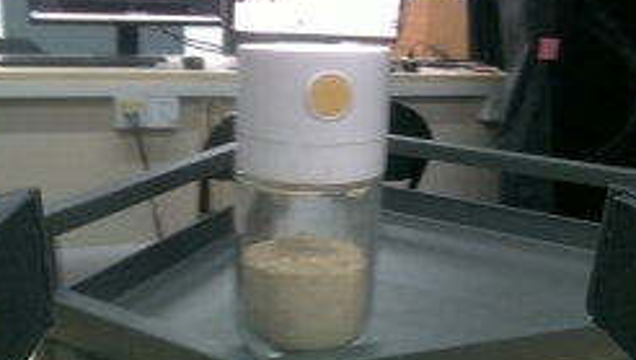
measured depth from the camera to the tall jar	0.2 m.
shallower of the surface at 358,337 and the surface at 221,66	The surface at 358,337.
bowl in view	No.
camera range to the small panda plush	Not found.
